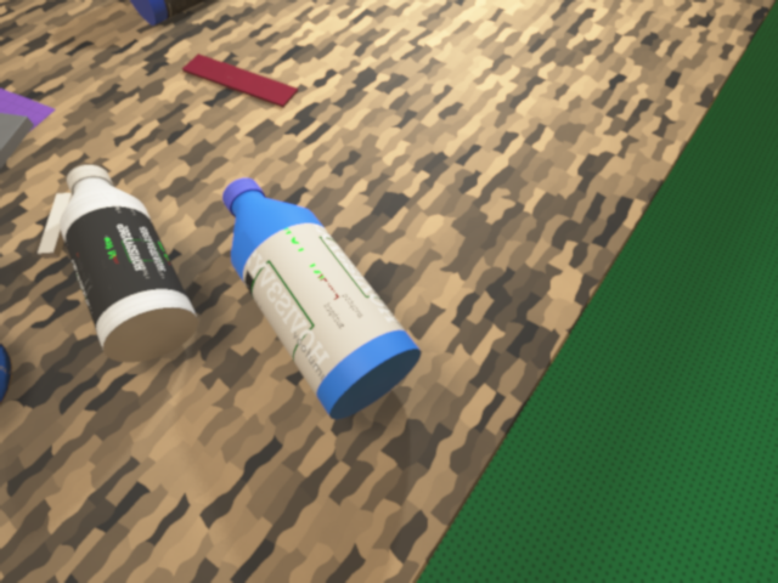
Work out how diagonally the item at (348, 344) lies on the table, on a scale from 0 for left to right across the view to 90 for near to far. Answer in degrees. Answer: 55
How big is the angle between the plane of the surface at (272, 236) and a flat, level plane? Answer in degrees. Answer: 8
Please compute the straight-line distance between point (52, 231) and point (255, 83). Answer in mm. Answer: 235
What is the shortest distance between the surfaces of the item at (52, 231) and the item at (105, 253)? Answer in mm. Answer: 22
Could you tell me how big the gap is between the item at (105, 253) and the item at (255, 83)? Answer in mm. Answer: 160
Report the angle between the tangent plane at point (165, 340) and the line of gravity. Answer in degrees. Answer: 0
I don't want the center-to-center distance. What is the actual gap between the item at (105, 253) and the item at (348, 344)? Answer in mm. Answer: 37
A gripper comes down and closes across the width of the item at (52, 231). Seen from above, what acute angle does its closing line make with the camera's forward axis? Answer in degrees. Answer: 85
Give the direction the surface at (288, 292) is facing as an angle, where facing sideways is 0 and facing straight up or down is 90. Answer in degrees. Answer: 62
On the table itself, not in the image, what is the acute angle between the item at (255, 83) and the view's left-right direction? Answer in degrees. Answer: 26
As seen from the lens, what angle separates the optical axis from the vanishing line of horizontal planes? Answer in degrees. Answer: 61
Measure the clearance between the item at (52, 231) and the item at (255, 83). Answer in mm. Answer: 179
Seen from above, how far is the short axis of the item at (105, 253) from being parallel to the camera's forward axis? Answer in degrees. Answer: 58
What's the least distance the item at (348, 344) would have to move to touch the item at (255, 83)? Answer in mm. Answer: 134
